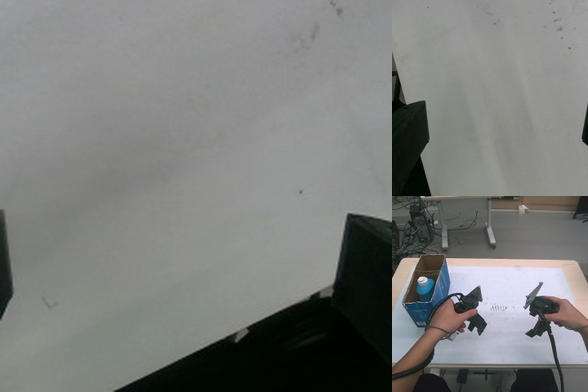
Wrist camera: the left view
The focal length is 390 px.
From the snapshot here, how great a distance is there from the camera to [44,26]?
15.2 centimetres

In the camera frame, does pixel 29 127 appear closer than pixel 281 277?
Yes

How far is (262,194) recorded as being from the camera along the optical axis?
19.2 cm

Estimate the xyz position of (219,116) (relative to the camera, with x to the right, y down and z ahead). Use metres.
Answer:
(0.010, -0.035, 0.179)

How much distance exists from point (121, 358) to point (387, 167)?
6.33 inches

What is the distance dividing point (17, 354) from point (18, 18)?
0.507ft

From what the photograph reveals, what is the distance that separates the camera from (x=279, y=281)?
20.5cm

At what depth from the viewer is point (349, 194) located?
20.3 cm

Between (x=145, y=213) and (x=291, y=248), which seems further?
(x=291, y=248)

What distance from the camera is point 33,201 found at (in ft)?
0.546

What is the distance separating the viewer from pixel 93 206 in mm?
174

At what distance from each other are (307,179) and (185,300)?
83 millimetres

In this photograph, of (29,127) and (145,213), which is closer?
(29,127)

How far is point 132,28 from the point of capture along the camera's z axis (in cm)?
16.1

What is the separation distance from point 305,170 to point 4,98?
5.50 inches

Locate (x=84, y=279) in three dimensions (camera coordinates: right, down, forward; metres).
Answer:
(-0.053, 0.040, 0.180)

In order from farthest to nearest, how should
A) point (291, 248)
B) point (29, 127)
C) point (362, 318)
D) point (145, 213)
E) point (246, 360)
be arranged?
point (246, 360), point (291, 248), point (145, 213), point (29, 127), point (362, 318)

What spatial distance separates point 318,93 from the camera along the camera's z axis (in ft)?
0.616

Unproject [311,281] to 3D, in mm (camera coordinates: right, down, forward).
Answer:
(57, 43, 210)

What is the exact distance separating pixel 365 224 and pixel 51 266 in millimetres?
136

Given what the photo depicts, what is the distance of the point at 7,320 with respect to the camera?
0.176 metres

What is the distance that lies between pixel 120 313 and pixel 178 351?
0.123 ft

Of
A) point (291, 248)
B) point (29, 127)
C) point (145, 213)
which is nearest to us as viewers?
point (29, 127)
